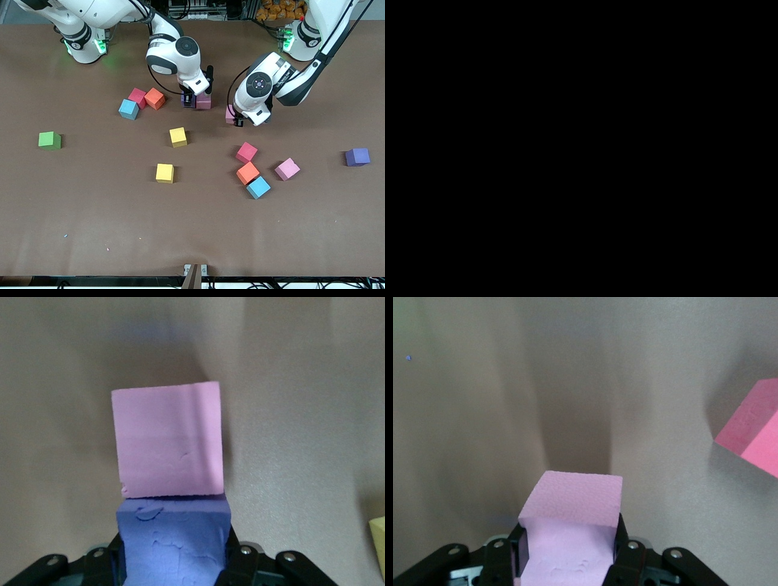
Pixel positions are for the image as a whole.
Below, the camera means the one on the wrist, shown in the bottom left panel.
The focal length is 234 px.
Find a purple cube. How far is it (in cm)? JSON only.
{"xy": [174, 535], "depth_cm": 12.8}
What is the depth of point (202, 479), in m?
0.131
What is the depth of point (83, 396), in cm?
19.0
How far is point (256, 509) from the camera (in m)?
0.193
